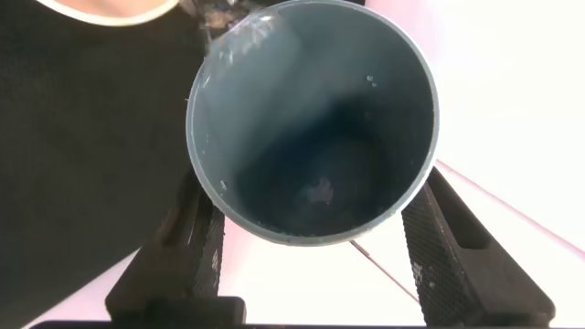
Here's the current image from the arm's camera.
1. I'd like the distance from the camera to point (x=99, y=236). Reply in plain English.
Looks like 11.7in.
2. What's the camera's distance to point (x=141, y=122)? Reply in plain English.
Somewhere near 10.5in.
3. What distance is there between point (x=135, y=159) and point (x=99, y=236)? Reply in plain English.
3.5in
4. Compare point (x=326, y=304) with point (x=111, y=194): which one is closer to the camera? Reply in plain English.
Going with point (x=111, y=194).
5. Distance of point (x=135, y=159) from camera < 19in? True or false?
True.
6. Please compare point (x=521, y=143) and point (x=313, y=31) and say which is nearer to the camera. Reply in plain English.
Point (x=313, y=31) sits closer.
